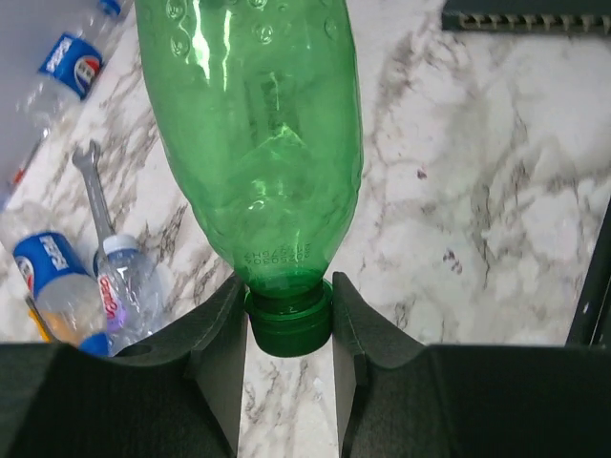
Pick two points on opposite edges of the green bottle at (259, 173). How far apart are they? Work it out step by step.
Real size ≈ 5.2 cm
Edge pixels: (177, 181), (362, 164)
Size in pixels = √((362 - 177)² + (181 - 164)²) = 186 px
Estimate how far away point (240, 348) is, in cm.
11.9
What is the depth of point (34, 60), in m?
0.557
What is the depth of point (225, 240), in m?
0.105
